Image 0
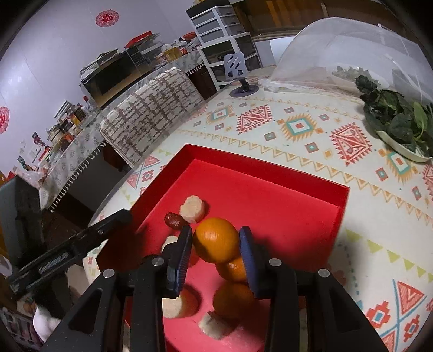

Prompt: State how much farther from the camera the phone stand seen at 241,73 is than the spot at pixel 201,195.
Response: 0.108 m

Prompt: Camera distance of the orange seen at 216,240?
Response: 0.108 m

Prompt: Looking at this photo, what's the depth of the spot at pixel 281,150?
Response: 0.219 m

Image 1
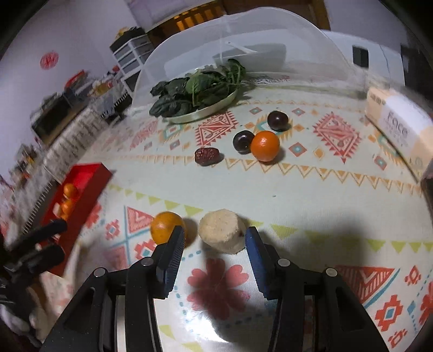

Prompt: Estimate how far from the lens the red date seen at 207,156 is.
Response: 0.191 m

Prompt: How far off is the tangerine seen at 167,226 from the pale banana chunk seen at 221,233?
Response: 0.048 m

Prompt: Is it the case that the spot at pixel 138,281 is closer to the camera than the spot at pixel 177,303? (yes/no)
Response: Yes

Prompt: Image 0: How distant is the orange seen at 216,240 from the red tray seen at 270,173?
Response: 0.107 m

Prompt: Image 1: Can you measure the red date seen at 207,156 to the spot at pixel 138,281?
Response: 0.153 m

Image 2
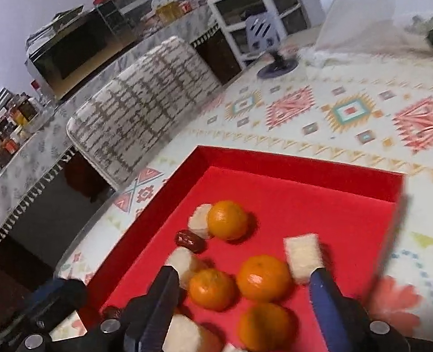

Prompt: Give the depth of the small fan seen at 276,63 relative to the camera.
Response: 0.499 m

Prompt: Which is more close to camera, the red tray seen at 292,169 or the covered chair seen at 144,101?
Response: The red tray

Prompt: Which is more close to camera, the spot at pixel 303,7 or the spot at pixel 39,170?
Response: The spot at pixel 39,170

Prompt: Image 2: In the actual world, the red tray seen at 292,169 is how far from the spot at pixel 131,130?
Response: 0.480 m

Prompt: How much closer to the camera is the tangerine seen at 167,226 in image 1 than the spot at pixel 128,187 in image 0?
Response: 0.187 m

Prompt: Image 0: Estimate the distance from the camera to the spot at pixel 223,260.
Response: 0.111 m

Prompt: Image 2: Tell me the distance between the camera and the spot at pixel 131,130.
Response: 0.629 m

